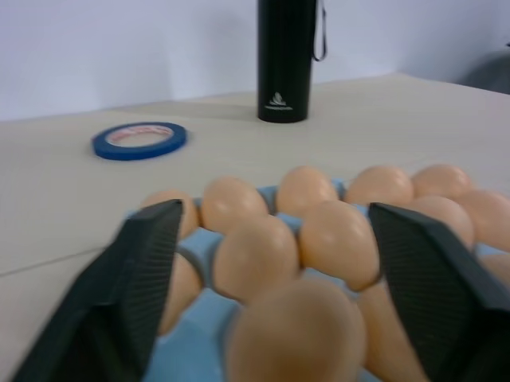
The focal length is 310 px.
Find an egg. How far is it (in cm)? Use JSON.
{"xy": [305, 187], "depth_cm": 18.1}
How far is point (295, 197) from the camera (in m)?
0.179
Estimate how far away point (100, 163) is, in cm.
34.8
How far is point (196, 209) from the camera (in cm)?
18.8
